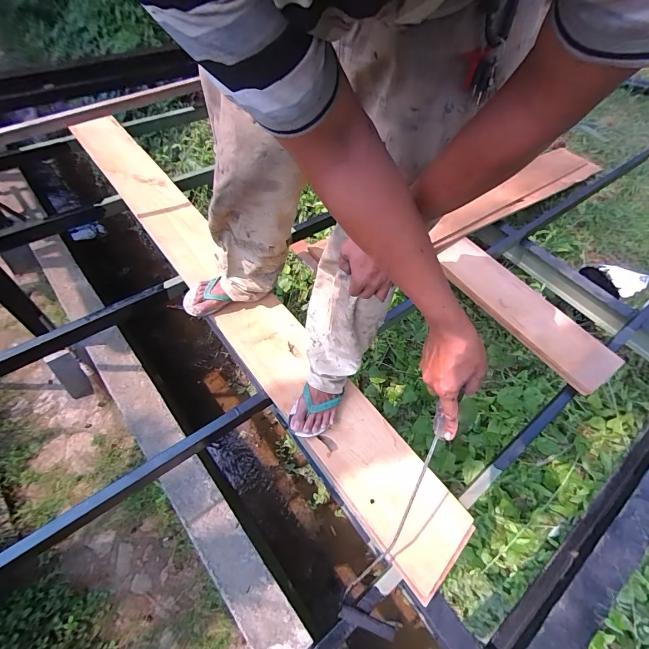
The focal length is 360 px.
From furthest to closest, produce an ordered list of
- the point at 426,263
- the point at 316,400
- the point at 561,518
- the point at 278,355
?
the point at 561,518 → the point at 278,355 → the point at 316,400 → the point at 426,263

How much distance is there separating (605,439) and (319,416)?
1.120 meters

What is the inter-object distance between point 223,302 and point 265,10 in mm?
844

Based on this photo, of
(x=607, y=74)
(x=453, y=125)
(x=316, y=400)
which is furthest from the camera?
(x=316, y=400)

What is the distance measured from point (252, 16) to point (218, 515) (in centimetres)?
281.7

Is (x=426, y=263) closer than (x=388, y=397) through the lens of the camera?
Yes

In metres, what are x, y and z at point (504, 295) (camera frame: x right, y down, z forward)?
(0.584, -0.092, 1.150)

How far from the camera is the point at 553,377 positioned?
1364mm

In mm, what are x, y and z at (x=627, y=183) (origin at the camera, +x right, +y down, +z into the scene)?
(1722, -801, 2015)

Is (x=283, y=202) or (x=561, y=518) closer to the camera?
(x=283, y=202)

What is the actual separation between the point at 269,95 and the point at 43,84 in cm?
263.4

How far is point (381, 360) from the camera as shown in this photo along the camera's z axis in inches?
63.61

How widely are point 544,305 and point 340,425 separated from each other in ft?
2.548

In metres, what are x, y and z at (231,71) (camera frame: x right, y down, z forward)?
(-0.065, -0.177, 0.251)

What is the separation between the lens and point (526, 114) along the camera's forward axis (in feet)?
0.931

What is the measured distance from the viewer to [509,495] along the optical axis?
4.447ft

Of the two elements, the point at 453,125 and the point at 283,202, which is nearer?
the point at 453,125

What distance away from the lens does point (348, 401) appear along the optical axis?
91.2cm

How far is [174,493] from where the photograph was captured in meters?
2.421

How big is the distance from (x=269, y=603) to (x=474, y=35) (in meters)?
2.852

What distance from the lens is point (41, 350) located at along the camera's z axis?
3.215ft

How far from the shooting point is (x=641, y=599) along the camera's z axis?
3.738 feet

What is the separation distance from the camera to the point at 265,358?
97.4 centimetres
